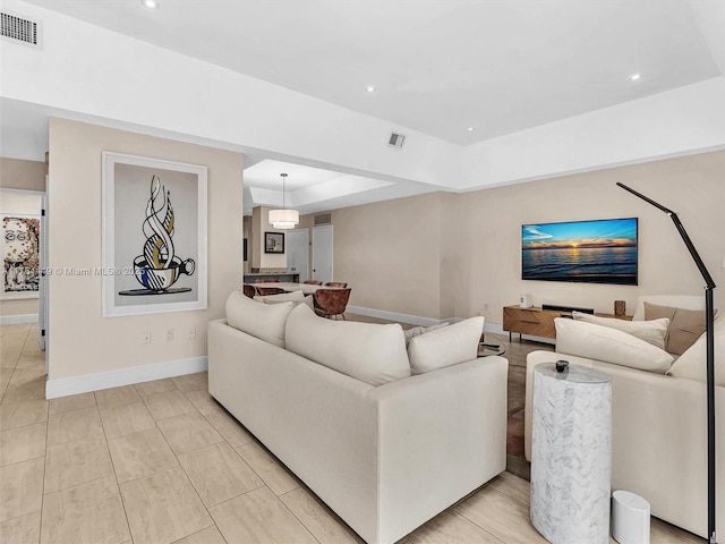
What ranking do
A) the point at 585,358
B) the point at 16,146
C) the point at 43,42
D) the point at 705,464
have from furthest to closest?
the point at 16,146
the point at 43,42
the point at 585,358
the point at 705,464

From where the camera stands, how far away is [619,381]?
1805 millimetres

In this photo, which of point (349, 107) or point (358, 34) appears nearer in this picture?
point (358, 34)

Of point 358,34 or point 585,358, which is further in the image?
point 358,34

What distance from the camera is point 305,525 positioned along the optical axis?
169 cm

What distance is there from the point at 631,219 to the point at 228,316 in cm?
489

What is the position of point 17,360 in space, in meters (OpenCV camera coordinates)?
(-4.07, 1.05, 4.34)

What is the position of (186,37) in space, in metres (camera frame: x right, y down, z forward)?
(-1.49, -1.98, 3.12)

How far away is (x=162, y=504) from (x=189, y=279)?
254 centimetres

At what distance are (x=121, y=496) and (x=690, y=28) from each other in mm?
5075

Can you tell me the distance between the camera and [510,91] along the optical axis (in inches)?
160

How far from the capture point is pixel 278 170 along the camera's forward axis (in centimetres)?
691

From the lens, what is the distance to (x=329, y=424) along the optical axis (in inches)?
66.6

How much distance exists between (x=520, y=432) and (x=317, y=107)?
3873 mm

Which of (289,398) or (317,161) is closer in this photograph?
(289,398)

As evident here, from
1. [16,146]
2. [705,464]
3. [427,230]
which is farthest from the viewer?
[427,230]

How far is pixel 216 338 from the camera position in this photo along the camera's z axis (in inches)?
117

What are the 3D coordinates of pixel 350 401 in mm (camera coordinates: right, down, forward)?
(-51, 553, 1571)

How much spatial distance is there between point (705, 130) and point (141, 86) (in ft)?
18.4

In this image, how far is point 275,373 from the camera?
2121 mm

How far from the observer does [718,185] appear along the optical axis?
4.02 m

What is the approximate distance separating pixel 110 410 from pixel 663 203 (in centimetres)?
615

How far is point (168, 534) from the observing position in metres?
1.66
